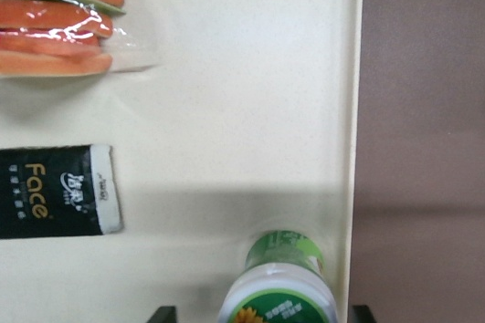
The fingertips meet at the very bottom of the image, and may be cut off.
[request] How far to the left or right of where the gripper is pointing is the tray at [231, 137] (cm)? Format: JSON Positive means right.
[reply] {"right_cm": -2.7}
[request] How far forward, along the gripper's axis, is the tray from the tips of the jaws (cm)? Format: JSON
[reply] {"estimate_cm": 7.6}
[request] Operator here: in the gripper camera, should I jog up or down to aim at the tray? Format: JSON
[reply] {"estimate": "up"}
